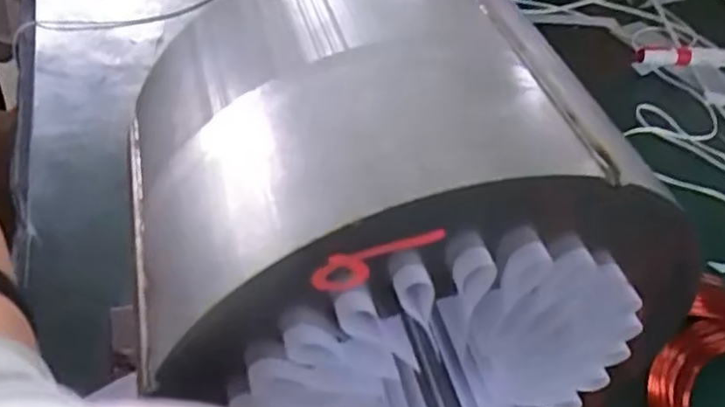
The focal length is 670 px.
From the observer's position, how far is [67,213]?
38.9cm

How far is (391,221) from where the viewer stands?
0.135m

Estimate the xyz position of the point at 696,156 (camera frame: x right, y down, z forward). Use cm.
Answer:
(23.0, -3.2, 46.1)

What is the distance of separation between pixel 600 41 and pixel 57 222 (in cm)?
42.3

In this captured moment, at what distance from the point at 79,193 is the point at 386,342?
29.3 centimetres

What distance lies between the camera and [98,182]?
405mm

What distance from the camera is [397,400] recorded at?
179 mm

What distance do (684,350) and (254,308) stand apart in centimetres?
28.0

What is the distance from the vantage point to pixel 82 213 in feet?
1.286

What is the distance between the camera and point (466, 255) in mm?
150

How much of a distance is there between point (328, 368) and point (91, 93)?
0.363 metres

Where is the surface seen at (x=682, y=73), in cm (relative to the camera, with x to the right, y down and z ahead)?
(25.1, -10.2, 52.3)

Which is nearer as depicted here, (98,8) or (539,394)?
(539,394)

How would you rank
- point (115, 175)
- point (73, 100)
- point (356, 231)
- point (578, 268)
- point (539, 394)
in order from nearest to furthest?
point (356, 231) → point (578, 268) → point (539, 394) → point (115, 175) → point (73, 100)

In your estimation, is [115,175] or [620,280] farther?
[115,175]

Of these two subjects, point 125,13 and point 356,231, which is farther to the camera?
point 125,13

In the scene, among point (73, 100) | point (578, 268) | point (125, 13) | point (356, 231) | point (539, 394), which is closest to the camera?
point (356, 231)

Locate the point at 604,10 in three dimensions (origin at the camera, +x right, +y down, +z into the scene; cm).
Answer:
(21.1, -16.8, 58.2)

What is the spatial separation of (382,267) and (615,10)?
0.519 m

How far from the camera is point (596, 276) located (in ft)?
0.538

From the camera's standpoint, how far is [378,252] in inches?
5.57

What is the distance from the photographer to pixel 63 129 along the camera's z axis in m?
0.430
